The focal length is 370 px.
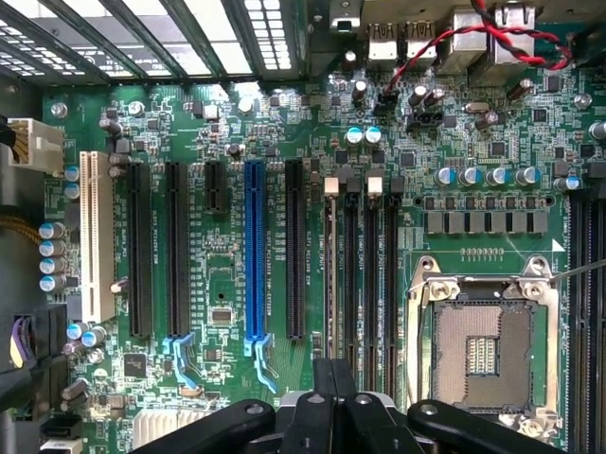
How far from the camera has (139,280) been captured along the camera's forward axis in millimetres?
192

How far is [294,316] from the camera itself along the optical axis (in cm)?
19.2

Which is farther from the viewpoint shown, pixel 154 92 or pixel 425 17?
pixel 154 92

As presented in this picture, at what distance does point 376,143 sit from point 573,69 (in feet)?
0.353

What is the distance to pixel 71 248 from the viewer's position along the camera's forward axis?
7.81 inches

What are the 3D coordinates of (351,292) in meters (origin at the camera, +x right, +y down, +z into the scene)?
(0.026, 0.032, 0.193)

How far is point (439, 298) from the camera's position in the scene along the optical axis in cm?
18.8

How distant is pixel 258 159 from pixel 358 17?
0.264 feet

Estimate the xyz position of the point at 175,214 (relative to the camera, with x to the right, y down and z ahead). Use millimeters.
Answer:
(-65, -9, 192)

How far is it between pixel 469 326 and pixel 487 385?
3.2 cm

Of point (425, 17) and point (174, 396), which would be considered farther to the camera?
point (174, 396)

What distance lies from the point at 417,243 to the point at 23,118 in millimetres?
215

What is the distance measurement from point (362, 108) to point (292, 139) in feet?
0.130

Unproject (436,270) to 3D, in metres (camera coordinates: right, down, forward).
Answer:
(0.069, 0.020, 0.191)

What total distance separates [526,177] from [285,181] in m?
0.119

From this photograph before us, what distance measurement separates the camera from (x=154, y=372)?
7.85 inches

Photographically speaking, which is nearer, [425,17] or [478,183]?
[425,17]

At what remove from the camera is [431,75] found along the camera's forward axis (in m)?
0.190

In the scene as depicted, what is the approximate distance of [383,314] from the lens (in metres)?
0.193

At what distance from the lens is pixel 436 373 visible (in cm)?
19.2

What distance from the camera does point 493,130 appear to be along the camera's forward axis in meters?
0.190
